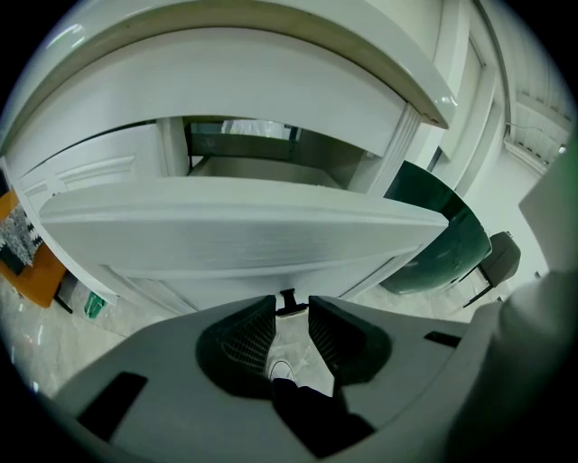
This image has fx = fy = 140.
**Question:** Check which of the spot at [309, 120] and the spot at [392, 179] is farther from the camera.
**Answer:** the spot at [392, 179]

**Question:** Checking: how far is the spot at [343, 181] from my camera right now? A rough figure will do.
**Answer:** 266 mm

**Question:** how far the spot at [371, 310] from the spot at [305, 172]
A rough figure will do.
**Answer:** 285 mm

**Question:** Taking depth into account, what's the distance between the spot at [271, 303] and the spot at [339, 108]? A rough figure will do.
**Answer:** 200 mm

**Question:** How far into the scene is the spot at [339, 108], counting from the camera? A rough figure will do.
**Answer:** 117 mm

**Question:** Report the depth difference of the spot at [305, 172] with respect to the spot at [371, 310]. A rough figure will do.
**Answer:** 226 mm

